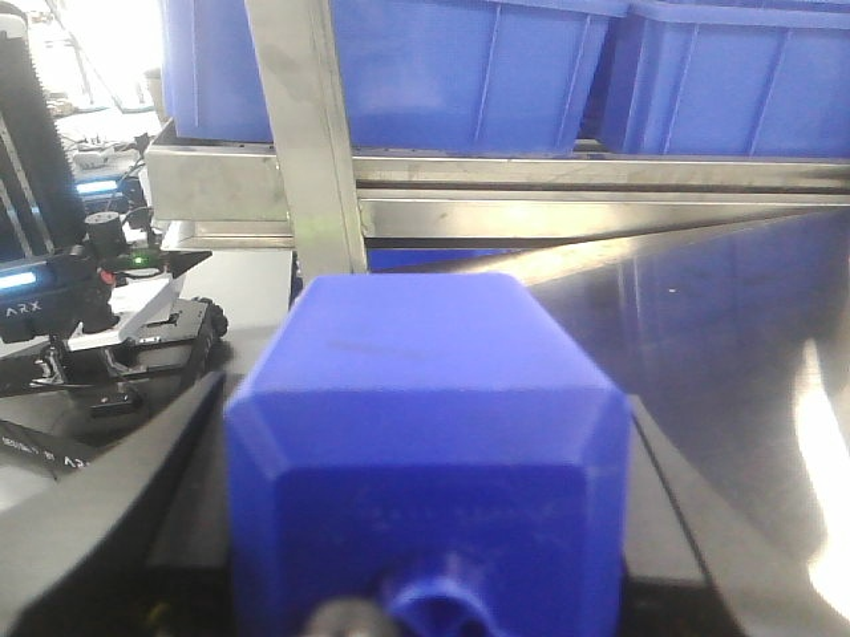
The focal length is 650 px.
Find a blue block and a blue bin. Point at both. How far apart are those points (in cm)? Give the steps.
Blue block: at (429, 441), depth ≈ 6.9 cm
Blue bin: at (715, 78), depth ≈ 68.1 cm
Offset in the image plane ≈ 38.8 cm
Depth offset = 68.1 - 6.9 = 61.2 cm
Total distance = √(offset in the image plane² + depth offset²) = √(38.8² + 61.2²) = 72.5 cm
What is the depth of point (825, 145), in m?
0.724
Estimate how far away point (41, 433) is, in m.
1.387
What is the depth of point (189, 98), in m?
0.629
